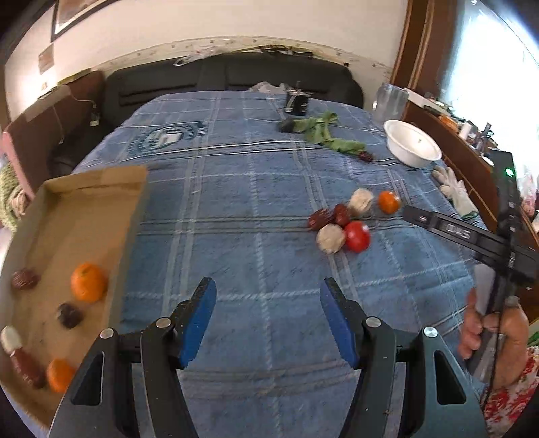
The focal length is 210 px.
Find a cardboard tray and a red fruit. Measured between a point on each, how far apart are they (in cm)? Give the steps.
Cardboard tray: at (100, 222), depth ≈ 18.5 cm
Red fruit: at (358, 236), depth ≈ 20.0 cm
Gap in the image plane ≈ 29.2 cm
Depth gap = 20.0 - 18.5 = 1.5 cm
Straight-line distance = √(gap in the image plane² + depth gap²) = √(29.2² + 1.5²) = 29.2 cm
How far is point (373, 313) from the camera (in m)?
0.164
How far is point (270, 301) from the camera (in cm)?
16.7
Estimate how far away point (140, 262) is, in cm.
17.2
